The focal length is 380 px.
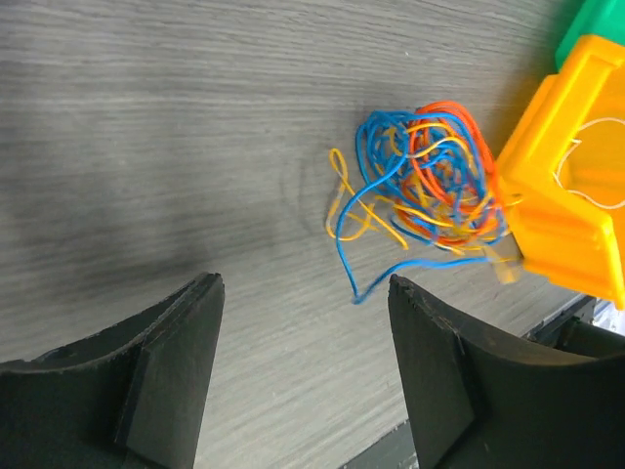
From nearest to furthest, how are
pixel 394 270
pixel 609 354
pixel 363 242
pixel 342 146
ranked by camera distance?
1. pixel 342 146
2. pixel 363 242
3. pixel 394 270
4. pixel 609 354

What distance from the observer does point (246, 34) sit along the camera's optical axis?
14.2cm

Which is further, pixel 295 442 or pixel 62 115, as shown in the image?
pixel 295 442

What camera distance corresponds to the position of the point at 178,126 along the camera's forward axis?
135 mm

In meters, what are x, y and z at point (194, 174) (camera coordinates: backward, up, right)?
(-0.143, 0.023, -0.044)

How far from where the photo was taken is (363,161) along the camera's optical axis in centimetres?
19.3

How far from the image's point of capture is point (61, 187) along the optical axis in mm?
117

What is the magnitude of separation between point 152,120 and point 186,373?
8.3 cm

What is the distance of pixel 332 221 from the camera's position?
19.2 cm

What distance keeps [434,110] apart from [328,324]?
12.2cm

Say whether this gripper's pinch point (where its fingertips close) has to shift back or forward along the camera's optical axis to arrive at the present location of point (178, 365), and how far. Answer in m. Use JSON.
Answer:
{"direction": "back", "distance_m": 0.050}

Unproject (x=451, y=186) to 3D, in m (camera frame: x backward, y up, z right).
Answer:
(-0.186, 0.025, 0.067)

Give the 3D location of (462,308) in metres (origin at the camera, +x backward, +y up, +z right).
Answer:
(-0.303, -0.057, 0.118)

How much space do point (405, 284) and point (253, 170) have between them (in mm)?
76

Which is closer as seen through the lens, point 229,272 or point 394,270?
point 229,272

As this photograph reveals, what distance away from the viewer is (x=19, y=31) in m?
0.103

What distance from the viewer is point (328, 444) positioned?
0.771ft

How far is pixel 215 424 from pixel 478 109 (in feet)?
0.788

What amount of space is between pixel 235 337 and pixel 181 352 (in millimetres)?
72

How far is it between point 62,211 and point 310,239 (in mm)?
102

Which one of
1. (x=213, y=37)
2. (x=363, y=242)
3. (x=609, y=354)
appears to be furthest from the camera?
(x=609, y=354)

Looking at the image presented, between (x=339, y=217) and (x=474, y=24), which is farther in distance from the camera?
(x=474, y=24)

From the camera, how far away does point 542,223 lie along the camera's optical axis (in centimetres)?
26.2

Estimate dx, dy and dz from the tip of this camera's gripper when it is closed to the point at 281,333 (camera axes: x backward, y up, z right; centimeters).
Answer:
(-3.9, -2.9, -1.2)

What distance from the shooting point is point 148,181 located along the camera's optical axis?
5.23 inches

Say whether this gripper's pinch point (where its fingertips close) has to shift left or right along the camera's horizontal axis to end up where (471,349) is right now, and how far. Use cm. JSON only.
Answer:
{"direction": "right", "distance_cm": 3.5}

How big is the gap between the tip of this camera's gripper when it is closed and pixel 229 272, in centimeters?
3.5
